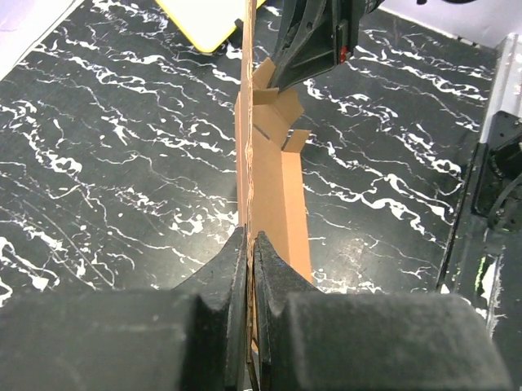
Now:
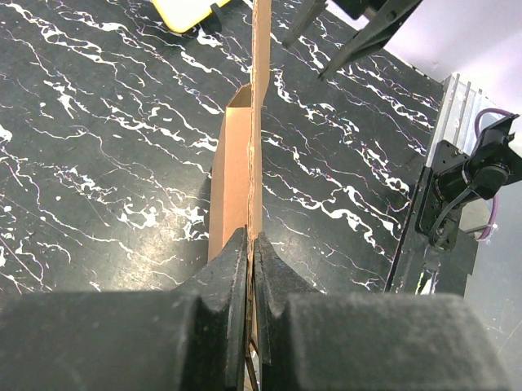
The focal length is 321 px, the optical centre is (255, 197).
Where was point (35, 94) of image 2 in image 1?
[96, 129]
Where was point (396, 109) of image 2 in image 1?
[440, 87]
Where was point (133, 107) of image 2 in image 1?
[175, 127]
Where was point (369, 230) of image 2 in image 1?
[416, 217]
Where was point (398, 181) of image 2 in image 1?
[447, 162]
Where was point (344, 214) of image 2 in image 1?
[387, 203]
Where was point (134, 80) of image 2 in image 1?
[174, 102]
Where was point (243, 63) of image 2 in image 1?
hidden
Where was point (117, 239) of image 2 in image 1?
[171, 245]
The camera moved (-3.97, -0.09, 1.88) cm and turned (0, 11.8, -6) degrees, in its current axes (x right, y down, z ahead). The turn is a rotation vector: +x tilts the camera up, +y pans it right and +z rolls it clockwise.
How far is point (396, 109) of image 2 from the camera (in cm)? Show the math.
Same point in image 1: (440, 87)
Lens distortion: small
With the camera's turn undone = (440, 87) rotated by (0, -11.8, 6) degrees = (370, 112)
Disparity in x = 370 - 396 = -26 px
Pixels from centre = 370 - 255 = 115 px
Depth = (focal length * move right - pixels from centre * move ahead) / disparity = (321 * (-3.97) - 115 * 1.88) / (-26) = (-1274.37 - 216.2) / (-26) = -1490.57 / (-26) = 57.3 cm
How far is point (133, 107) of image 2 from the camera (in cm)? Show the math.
Same point in image 1: (175, 127)
Lens distortion: small
With the camera's turn undone = (175, 127) rotated by (0, -11.8, 6) degrees = (109, 110)
Disparity in x = 109 - 133 = -24 px
Pixels from centre = 109 - 255 = -146 px
Depth = (focal length * move right - pixels from centre * move ahead) / disparity = (321 * (-3.97) - (-146) * 1.88) / (-24) = (-1274.37 - (-274.48)) / (-24) = -999.89 / (-24) = 41.7 cm
